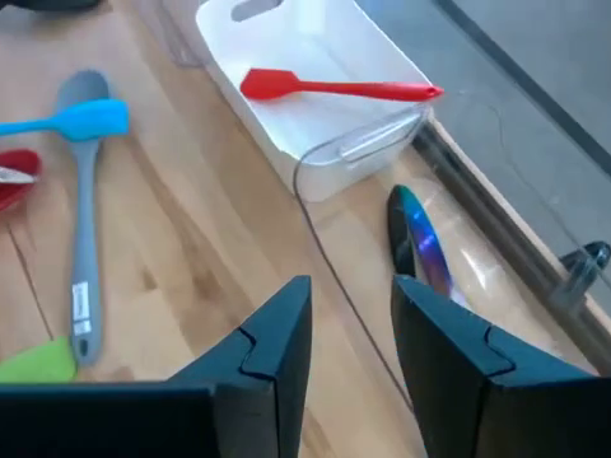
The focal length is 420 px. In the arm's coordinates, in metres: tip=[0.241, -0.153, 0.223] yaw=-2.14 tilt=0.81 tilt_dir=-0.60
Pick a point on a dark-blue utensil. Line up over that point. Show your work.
Dark-blue utensil: pixel (414, 242)
Where the gripper would land: (325, 382)
Gap right in the image ≈ 0.078 m
Gap up in the image ≈ 0.117 m
Image right, in the arm's axes = (cos(yaw), sin(yaw)) = (cos(-2.14), sin(-2.14)) = (-0.539, -0.842)
Image up, in the arm's axes = (-sin(yaw), cos(yaw)) = (0.842, -0.539)
Move = gap right · image right + gap up · image up = 0.078 · (-0.539, -0.842) + 0.117 · (0.842, -0.539) = (0.056, -0.129) m
Goal = tip + move = (0.241, -0.153) + (0.056, -0.129) = (0.297, -0.282) m
Distance to move = √(0.056² + (-0.129)²) = 0.141 m
Lined up before moving (within 0.02 m)? 0.141 ≥ 0.02, so no
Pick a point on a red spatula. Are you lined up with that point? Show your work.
Red spatula: pixel (335, 88)
Where the gripper would land: (325, 382)
Gap right in the image ≈ 0.008 m
Gap up in the image ≈ 0.245 m
Image right, in the arm's axes = (cos(yaw), sin(yaw)) = (cos(-2.14), sin(-2.14)) = (-0.539, -0.842)
Image up, in the arm's axes = (-sin(yaw), cos(yaw)) = (0.842, -0.539)
Move = gap right · image right + gap up · image up = 0.008 · (-0.539, -0.842) + 0.245 · (0.842, -0.539) = (0.202, -0.139) m
Goal = tip + move = (0.241, -0.153) + (0.202, -0.139) = (0.443, -0.292) m
Distance to move = √(0.202² + (-0.139)²) = 0.245 m
Lined up (within 0.02 m)? 0.245 ≥ 0.02, so no
